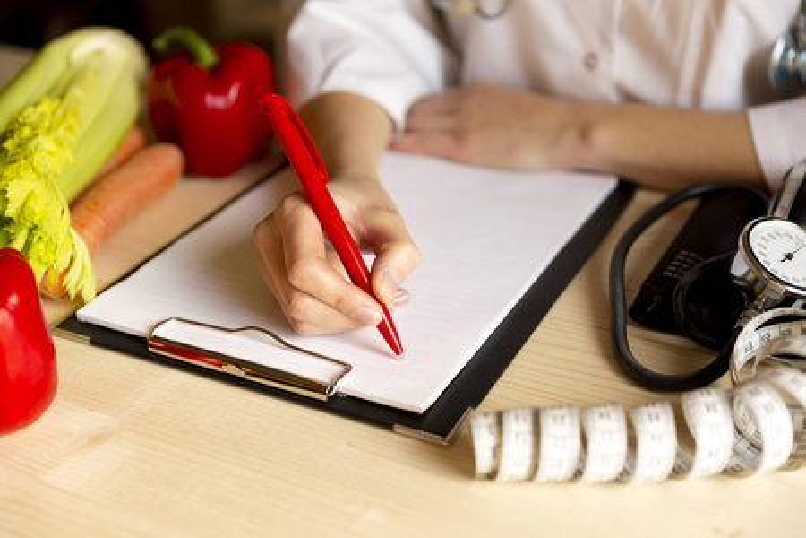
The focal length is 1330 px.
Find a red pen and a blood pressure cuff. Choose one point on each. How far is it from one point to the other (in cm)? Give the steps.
Red pen: pixel (323, 199), depth ≈ 65.9 cm
Blood pressure cuff: pixel (699, 271), depth ≈ 68.8 cm
Gap in the image plane ≈ 19.6 cm
Depth gap = 68.8 - 65.9 = 2.9 cm
Distance = √(gap in the image plane² + depth gap²) = √(19.6² + 2.9²) = 19.8 cm
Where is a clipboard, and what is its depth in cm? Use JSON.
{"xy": [371, 411], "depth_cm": 62.2}
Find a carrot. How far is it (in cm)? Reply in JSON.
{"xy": [120, 199], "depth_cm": 78.8}
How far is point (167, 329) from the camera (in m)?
0.67
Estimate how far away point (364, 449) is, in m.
0.60
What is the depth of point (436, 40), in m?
0.99
